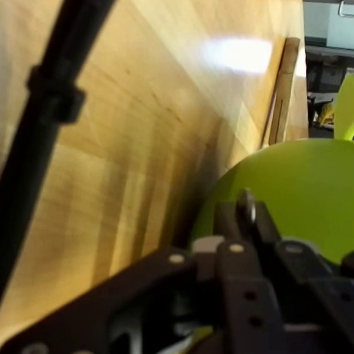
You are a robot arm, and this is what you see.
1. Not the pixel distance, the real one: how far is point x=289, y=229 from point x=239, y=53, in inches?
5.5 inches.
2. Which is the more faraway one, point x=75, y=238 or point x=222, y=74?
Point x=222, y=74.
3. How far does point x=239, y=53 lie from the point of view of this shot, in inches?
11.1 inches.
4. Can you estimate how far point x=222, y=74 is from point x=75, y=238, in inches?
6.0 inches.
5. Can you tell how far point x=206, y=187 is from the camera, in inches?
10.7 inches.
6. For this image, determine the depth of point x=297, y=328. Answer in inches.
3.8 inches.
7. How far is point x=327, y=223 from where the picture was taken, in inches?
7.1 inches.
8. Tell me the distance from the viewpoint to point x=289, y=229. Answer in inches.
7.2 inches.
